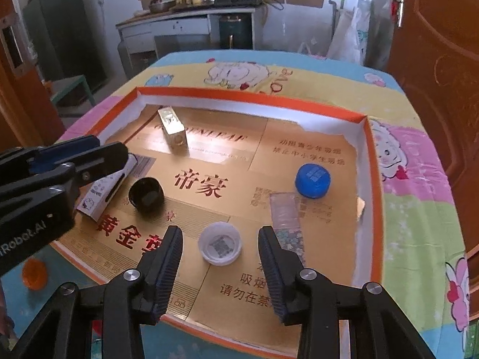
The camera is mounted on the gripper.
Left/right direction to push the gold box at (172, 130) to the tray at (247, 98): right.
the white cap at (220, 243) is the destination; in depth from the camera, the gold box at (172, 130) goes closer
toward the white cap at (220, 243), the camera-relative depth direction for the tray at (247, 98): closer
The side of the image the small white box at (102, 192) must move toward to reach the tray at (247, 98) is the right.
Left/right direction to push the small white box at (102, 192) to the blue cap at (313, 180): right.
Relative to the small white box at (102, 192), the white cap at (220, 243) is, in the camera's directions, 10.9 centimetres right, 3.1 centimetres down and 3.6 centimetres back.
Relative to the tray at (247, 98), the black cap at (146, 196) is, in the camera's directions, 9.2 centimetres left, 10.4 centimetres down and 6.2 centimetres back.
